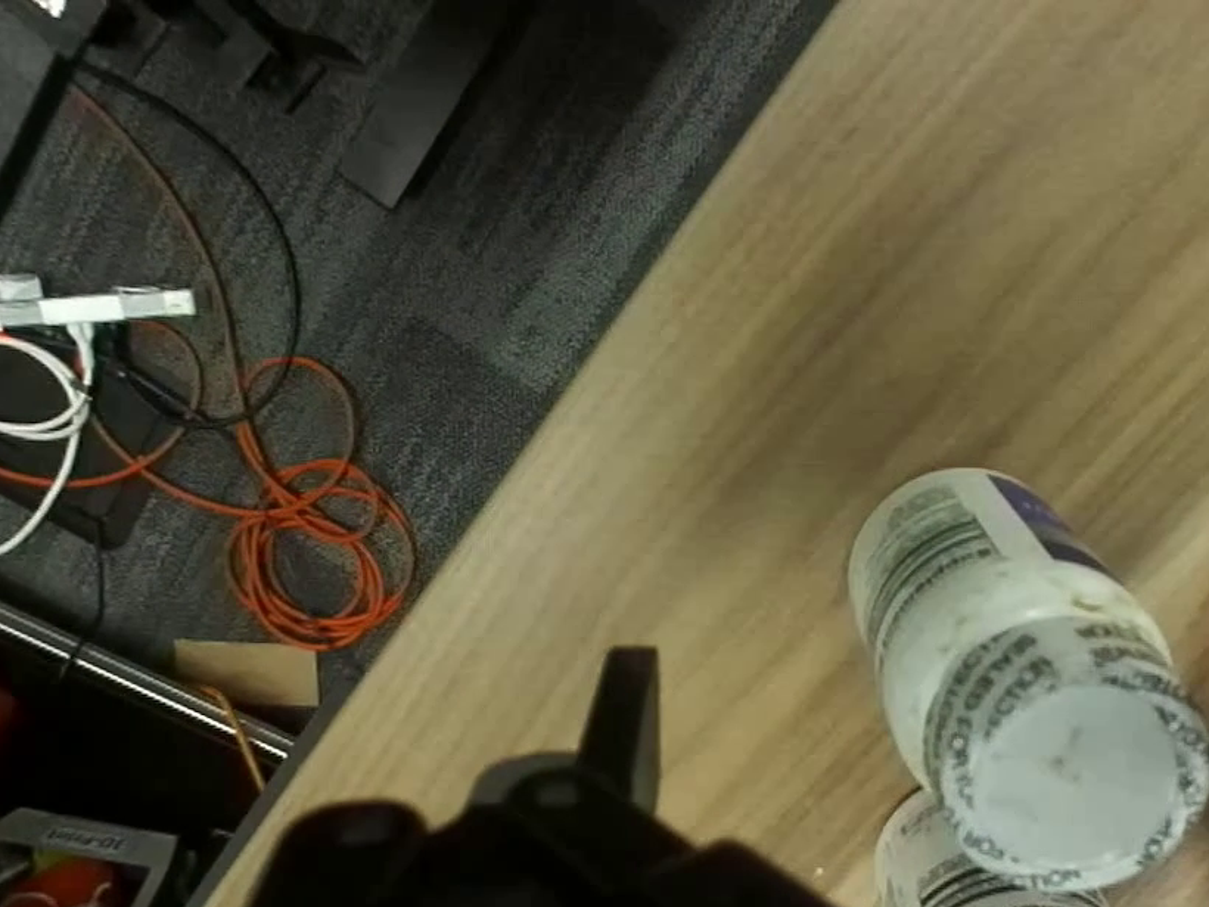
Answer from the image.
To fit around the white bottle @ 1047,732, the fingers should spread 4 cm.
